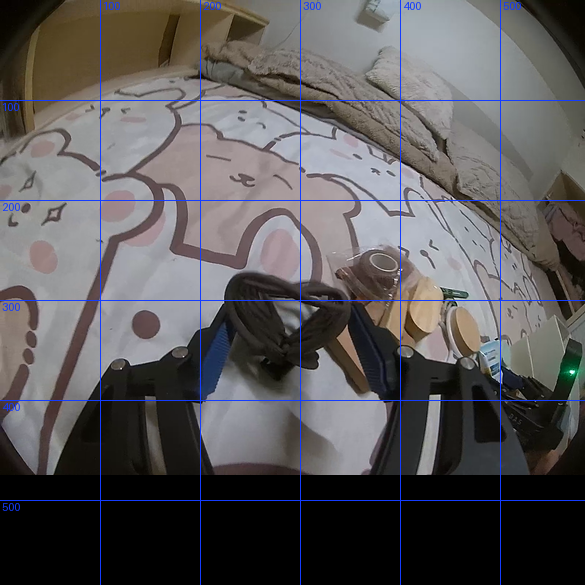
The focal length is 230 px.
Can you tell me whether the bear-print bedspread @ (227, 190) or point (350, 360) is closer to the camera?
point (350, 360)
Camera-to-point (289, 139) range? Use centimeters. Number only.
39.0
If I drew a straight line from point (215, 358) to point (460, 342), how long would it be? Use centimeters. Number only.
26.0
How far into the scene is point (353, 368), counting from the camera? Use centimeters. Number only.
14.8
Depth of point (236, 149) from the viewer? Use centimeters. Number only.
30.8
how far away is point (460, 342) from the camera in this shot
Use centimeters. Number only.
18.9
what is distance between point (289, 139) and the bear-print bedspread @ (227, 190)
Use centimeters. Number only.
21.5
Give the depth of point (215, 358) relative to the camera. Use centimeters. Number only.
8.0
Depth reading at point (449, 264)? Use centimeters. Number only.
30.3
